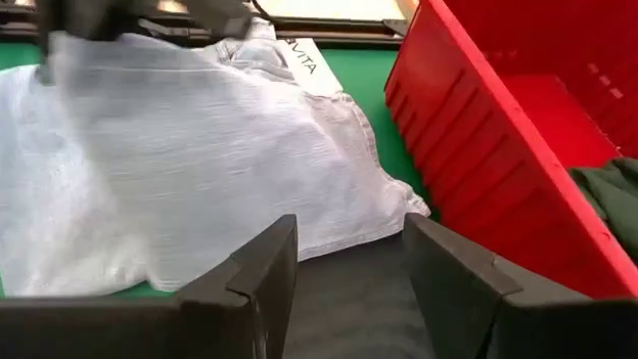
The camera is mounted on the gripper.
1. Report the depth value at the label @ (305,58). Measure in cm.
~59.7 cm
2. Guess how far the spot at (502,56) is from the lens. Measure in cm.
~59.9 cm
3. Give me the range from the camera to the spot at (470,64). Measure in cm.
~32.6 cm
4. Tell me the distance from the viewpoint to the spot at (104,227). Measure in cm.
~35.8 cm
5. How much distance lies between the spot at (594,268) and the label @ (305,58), point to point (cm)?
~50.9 cm
6. Depth estimate for the spot at (594,268), please. Measure in cm.
~24.7 cm
7. Estimate the distance from the camera to the spot at (602,118). Measure in cm.
~60.0 cm
8. Which is closer: the spot at (431,45), the spot at (379,143)?
the spot at (431,45)
